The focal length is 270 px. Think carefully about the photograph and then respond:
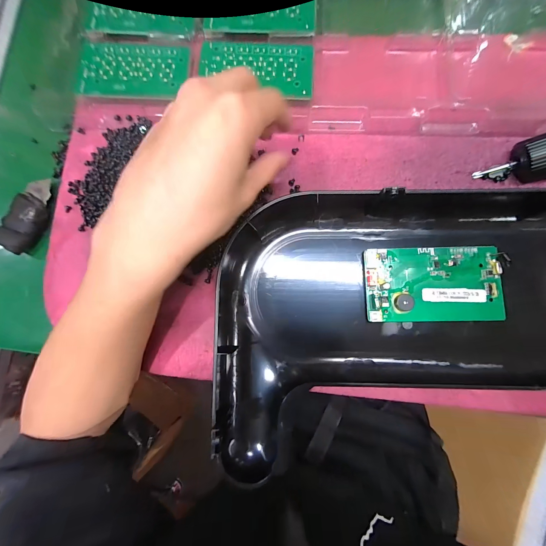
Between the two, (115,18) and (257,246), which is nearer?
(257,246)

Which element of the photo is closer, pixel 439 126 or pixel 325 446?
pixel 439 126

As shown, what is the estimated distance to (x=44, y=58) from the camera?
0.25 m

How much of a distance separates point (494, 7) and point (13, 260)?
545mm

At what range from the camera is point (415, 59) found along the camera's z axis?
10.02 inches

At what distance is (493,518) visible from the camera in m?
0.42

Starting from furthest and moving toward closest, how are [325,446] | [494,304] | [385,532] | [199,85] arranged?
[325,446] > [385,532] > [494,304] > [199,85]

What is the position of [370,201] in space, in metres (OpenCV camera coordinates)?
(0.082, -0.060, 0.226)

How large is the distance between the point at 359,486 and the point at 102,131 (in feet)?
1.55

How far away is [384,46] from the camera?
0.26 meters

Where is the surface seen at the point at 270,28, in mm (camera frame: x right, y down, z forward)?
(-2, -232, 255)

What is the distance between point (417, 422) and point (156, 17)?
1.896 feet

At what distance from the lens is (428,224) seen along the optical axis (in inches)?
9.03

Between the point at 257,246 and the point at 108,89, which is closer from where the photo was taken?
the point at 257,246

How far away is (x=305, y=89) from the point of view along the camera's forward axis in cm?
24.4

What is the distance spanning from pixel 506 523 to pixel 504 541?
23 mm

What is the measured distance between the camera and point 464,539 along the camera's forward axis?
0.42 metres

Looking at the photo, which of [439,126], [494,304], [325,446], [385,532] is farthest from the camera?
[325,446]

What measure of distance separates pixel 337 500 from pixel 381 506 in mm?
53

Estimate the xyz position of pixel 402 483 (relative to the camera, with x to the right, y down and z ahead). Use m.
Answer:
(0.160, 0.261, 0.332)

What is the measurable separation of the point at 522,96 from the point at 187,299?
1.163 feet

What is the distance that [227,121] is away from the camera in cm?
13.1

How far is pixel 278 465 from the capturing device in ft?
0.64
